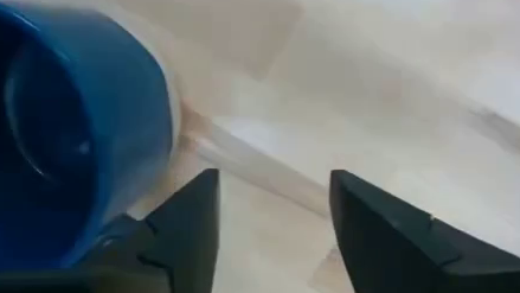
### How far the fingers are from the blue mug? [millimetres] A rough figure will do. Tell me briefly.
The blue mug lies roughly 173 mm from the fingertips.

